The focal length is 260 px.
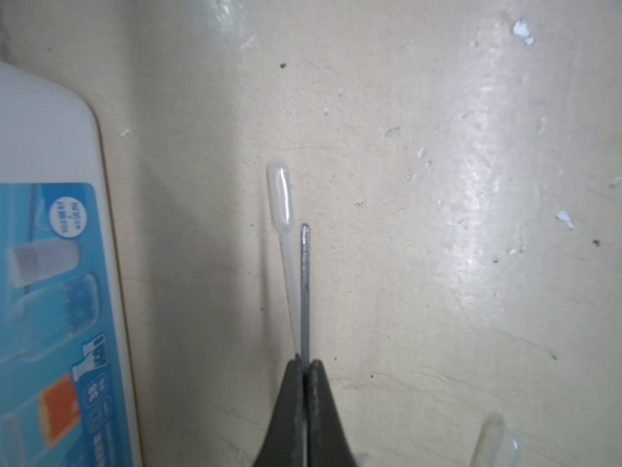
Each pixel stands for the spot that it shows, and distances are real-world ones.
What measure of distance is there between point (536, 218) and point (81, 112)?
233 millimetres

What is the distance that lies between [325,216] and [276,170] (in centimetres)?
3.4

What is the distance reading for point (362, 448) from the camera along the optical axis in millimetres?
160

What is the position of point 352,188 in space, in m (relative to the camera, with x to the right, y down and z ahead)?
(0.021, -0.022, 0.134)

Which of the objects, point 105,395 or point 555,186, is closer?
point 555,186

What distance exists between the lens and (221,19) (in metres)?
0.129

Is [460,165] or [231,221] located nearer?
[460,165]

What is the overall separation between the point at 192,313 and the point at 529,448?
7.87 inches

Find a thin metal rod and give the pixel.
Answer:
(305, 291)

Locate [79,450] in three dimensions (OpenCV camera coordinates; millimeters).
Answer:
(-116, 102, 133)

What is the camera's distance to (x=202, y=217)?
149 millimetres

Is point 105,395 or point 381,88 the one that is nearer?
point 381,88

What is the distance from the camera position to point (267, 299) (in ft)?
0.498

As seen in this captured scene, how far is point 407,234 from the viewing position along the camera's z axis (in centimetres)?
13.4

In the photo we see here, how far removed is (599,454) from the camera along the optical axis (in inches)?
5.49

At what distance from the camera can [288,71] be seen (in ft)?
0.422

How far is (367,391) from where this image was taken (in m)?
0.153

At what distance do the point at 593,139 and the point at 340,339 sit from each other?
0.148m
